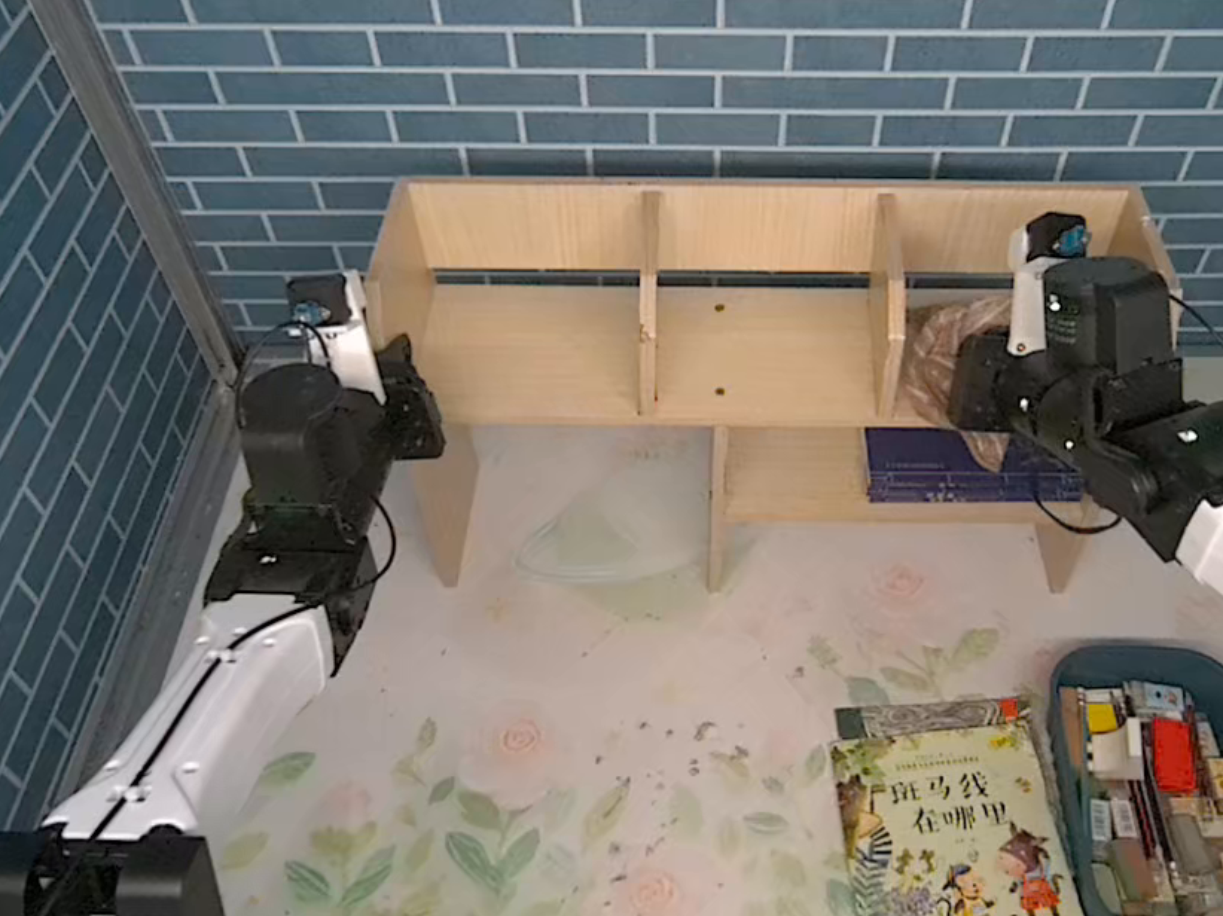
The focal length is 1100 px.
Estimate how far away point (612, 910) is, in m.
0.852
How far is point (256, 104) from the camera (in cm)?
102.0
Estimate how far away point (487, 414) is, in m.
0.849
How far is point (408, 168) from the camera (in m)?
1.091
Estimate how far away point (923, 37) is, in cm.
97.9
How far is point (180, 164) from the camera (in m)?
1.075
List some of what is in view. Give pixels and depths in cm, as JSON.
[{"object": "teal tray of items", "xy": [1186, 836], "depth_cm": 86.1}, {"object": "children's picture book", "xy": [963, 869], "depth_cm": 86.0}]
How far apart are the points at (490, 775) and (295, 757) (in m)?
0.164
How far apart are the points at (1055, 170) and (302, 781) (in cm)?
90.1
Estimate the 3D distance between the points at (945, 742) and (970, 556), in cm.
21.1
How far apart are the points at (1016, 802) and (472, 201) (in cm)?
65.2
